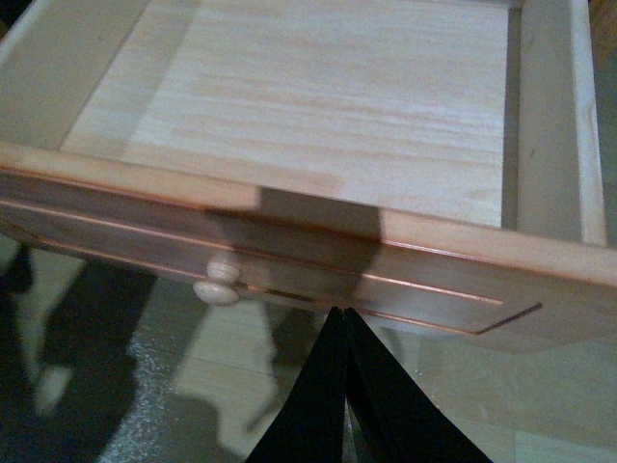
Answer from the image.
### What depth would a depth sensor at the camera report for the point at (294, 237)?
14.7 centimeters.

### Less than 7.5 centimeters from the camera: is that where the point at (400, 285) is?
No.

### What is the depth value of the point at (568, 247)?
13.0 centimeters.

### Compared to the point at (101, 153), how much farther from the lens is the point at (111, 346)?
23.5 centimeters.

### What is the distance between the camera and the point at (554, 443)?
45.9 centimeters.

### What is the distance between the camera and the point at (76, 78)?
29.6 centimeters.

### What's the spatial distance between the point at (400, 285) and the point at (568, 247)?
6.5 centimeters.

